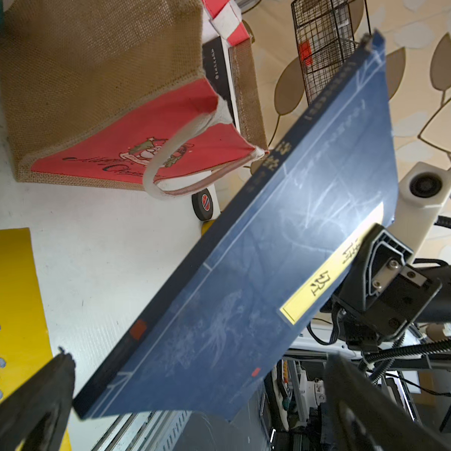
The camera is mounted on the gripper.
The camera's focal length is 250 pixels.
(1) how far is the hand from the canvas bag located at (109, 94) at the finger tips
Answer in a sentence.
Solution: The distance from the fingertips to the canvas bag located at (109, 94) is 9.3 in.
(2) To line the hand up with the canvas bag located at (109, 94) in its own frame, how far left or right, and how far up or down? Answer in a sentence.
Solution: The in-plane displacement from the gripper axis to the canvas bag located at (109, 94) amounts to 3.4 in to the left and 3.3 in up.
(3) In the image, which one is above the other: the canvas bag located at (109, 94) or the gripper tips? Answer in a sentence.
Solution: The canvas bag located at (109, 94) appears above the gripper tips in the image.
